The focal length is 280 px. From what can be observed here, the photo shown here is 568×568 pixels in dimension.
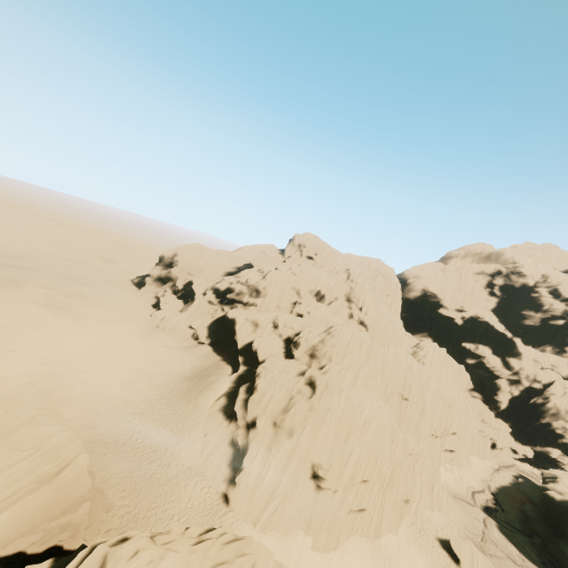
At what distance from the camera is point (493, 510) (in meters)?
36.7

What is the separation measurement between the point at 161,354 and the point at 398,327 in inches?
1624

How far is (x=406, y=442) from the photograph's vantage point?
110 feet

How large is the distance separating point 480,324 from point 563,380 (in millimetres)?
15381

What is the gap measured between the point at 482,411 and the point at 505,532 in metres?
23.7

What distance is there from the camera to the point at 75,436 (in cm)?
1880

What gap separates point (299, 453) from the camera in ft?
80.8

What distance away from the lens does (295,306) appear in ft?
171

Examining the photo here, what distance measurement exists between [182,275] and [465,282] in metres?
67.1

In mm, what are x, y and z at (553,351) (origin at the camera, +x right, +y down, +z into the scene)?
(51897, 12910, 54719)

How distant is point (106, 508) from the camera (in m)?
19.5

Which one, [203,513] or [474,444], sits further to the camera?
[474,444]

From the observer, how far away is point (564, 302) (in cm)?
5494

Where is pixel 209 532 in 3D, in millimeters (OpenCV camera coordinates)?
(-2888, 9553, 10938)

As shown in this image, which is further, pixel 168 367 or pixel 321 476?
pixel 168 367

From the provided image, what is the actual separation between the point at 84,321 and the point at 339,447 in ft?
116

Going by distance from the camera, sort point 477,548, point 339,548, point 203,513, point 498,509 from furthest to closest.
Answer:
point 498,509 > point 477,548 > point 339,548 > point 203,513

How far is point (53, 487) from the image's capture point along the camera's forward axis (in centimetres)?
1623

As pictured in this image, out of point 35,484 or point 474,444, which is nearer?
point 35,484

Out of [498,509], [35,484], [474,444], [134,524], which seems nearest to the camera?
[35,484]

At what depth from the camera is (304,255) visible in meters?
65.0

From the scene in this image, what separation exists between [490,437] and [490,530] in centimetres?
2299

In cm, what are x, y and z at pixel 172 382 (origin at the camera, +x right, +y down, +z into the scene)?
(-1390, 1224, 3544)
